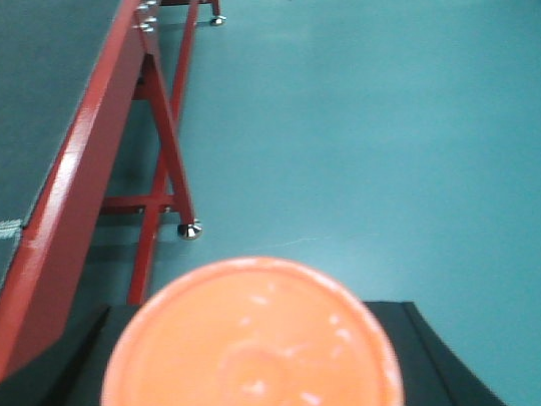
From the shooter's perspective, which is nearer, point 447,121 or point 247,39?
point 447,121

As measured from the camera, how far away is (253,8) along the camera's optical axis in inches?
91.83

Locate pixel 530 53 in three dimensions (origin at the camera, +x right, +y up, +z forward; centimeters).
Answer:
(101.8, 58.7, 199.9)

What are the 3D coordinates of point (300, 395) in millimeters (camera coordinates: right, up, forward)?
(5, -35, 90)

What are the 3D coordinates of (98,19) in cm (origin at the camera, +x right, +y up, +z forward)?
(-31.3, 33.5, 89.0)

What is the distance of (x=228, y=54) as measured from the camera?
209.5 centimetres

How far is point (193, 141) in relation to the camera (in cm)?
175.1

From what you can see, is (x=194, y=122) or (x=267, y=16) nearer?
(x=194, y=122)

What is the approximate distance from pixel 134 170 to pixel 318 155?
0.627 m

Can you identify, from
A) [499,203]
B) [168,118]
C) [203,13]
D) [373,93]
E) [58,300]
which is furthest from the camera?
[203,13]

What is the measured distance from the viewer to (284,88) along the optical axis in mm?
1924

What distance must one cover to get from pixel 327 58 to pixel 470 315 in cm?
118.5

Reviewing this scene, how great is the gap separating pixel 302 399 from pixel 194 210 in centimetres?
148.1

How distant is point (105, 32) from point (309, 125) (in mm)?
1029

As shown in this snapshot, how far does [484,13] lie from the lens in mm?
2205

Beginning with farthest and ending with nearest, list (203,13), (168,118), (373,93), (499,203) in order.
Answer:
1. (203,13)
2. (373,93)
3. (499,203)
4. (168,118)

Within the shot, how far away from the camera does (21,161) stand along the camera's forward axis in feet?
2.045

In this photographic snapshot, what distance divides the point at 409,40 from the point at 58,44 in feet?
5.390

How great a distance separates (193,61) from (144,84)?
1058 mm

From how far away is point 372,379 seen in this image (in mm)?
92

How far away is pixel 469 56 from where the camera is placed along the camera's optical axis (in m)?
2.007

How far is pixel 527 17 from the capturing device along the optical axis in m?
2.169

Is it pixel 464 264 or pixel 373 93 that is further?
pixel 373 93
